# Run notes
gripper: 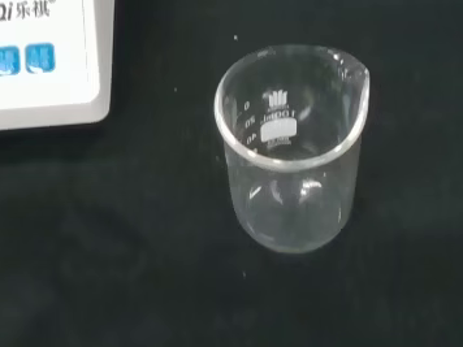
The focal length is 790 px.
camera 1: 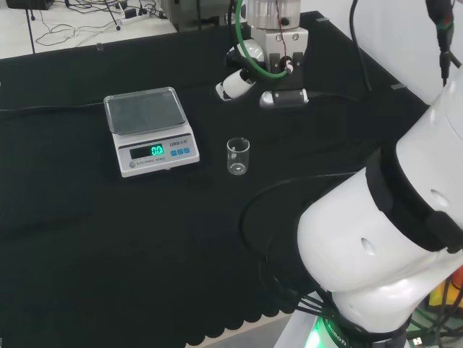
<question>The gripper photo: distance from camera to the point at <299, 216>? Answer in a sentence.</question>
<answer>The depth of the point at <299, 216> is 11.8 in.</answer>
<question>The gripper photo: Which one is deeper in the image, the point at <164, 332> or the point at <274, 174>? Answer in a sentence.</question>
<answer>Between the point at <274, 174> and the point at <164, 332>, the greater distance from the camera belongs to the point at <164, 332>.</answer>
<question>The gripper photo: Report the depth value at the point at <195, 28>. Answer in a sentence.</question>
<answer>The distance from the camera to the point at <195, 28> comes out to 15.5 in.</answer>
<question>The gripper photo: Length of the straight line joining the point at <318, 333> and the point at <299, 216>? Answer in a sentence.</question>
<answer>From the point at <318, 333> to the point at <299, 216> it is 1.9 in.</answer>
